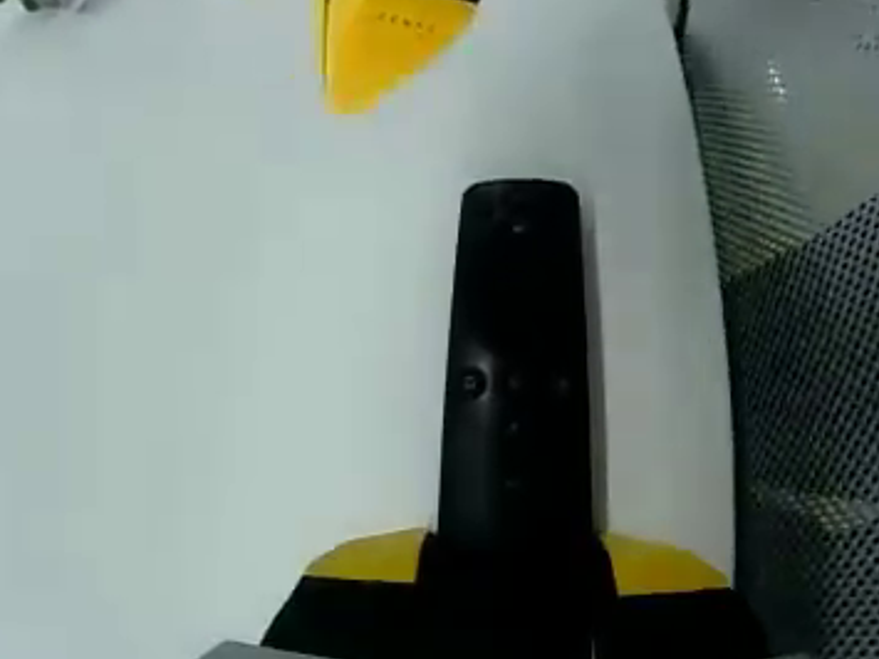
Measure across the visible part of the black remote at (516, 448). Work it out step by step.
Physical size ≈ 3.5 cm
Opposite edges: (441, 448), (593, 448)
Size in the image = 593 − 441 = 152 px
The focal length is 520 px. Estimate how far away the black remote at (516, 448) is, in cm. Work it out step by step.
Distance from the camera = focal length × physical size / size in the image = 520 × 3.5 / 152 = 12.0 cm
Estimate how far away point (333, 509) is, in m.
0.131
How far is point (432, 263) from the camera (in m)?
0.169
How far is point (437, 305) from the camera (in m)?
0.162
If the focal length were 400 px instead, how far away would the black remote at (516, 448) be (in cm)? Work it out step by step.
Distance from the camera = focal length × physical size / size in the image = 400 × 3.5 / 152 = 9.2 cm
